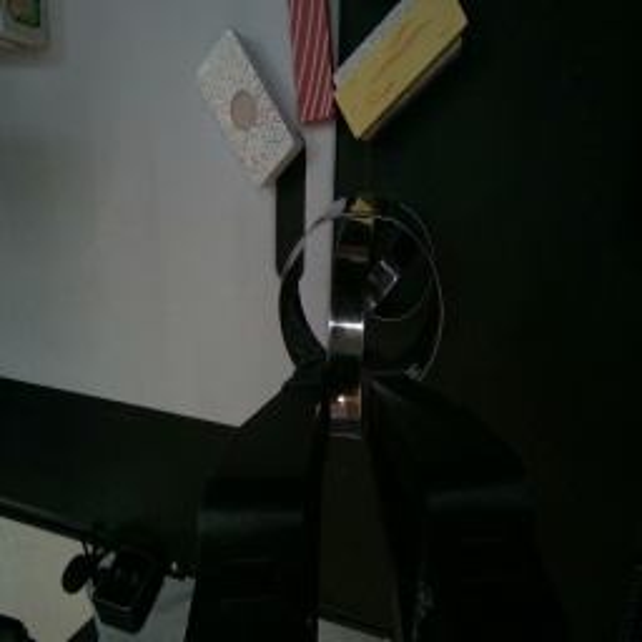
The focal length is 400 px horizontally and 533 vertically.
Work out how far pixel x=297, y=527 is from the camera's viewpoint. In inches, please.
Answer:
2.8 in
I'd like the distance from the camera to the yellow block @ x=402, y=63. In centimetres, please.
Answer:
21.2 cm
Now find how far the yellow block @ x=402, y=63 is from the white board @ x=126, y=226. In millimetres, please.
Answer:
236 mm
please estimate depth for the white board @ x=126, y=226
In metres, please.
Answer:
0.320 m
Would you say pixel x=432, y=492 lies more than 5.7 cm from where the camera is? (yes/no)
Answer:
yes
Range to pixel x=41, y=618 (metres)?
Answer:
0.461 m
